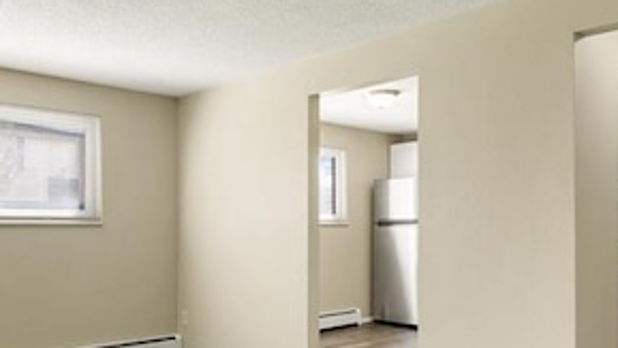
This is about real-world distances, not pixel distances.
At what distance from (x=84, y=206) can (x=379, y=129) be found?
4.01 metres

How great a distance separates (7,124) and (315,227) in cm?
243

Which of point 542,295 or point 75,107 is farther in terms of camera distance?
point 75,107

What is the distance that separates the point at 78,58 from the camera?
4139mm

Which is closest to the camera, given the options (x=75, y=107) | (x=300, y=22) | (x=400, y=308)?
(x=300, y=22)

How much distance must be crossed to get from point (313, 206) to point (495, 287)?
4.76 feet

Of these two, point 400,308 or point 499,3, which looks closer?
point 499,3

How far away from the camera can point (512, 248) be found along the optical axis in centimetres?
324

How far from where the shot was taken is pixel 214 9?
3345 millimetres

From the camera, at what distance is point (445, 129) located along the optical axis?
355 centimetres

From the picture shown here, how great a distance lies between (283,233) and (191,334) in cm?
142

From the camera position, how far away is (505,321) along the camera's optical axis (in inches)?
127

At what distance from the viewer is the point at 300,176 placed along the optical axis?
14.3 feet

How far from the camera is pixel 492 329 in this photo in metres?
3.26

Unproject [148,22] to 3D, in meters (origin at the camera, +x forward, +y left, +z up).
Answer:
(3.49, 0.93, 0.86)

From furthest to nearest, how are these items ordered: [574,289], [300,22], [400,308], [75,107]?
[400,308]
[75,107]
[300,22]
[574,289]

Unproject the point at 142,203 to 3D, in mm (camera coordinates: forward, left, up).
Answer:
(5084, 1446, -261)

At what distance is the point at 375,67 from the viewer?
12.9 feet

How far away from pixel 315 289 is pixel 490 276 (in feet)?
4.46

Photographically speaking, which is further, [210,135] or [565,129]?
[210,135]

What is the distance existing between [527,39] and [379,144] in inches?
183

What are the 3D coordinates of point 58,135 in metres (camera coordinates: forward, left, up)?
(4.71, 2.02, 0.31)

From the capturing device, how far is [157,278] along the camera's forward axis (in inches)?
202
